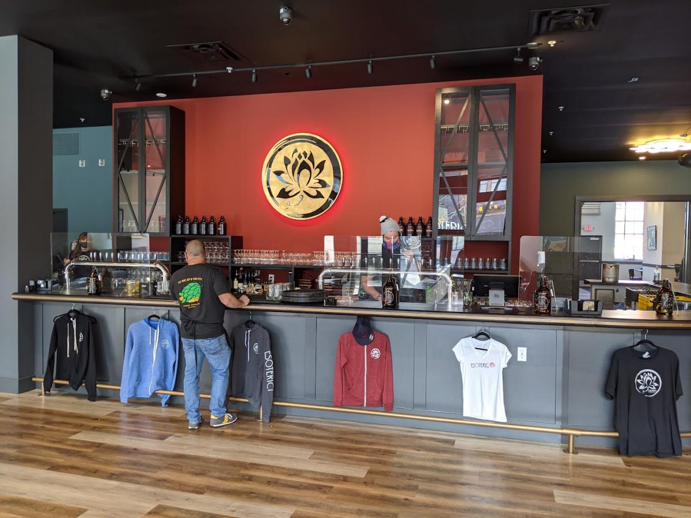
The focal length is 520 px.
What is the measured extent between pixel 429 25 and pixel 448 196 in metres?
1.86

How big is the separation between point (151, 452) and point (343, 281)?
198cm

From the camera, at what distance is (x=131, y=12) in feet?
14.6

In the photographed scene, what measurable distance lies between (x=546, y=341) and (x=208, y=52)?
423 cm

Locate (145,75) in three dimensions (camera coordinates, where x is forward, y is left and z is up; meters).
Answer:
(6.11, 2.36, 2.18)

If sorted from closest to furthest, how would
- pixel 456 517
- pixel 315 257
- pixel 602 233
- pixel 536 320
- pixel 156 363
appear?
pixel 456 517
pixel 536 320
pixel 156 363
pixel 315 257
pixel 602 233

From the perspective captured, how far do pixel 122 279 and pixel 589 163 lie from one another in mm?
9992

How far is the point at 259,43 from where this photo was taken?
504 centimetres

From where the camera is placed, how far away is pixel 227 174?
6996 millimetres

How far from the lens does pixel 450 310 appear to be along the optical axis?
4.18 metres

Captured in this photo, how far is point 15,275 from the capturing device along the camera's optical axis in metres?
5.17

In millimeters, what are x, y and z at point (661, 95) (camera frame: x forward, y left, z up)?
(6637, -4064, 2100)

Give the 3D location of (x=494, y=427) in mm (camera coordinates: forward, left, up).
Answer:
(4105, -1185, -1345)

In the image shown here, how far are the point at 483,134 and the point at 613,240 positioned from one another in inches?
380

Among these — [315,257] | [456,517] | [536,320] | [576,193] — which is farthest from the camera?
[576,193]

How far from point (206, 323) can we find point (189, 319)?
0.49 feet

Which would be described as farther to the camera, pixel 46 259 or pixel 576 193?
pixel 576 193

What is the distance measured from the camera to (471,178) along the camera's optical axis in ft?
18.7

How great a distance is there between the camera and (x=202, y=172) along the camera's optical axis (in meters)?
7.07

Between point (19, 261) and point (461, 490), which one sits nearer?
point (461, 490)

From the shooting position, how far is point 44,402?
191 inches

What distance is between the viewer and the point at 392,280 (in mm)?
4363

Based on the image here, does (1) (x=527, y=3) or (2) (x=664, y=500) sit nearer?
(2) (x=664, y=500)
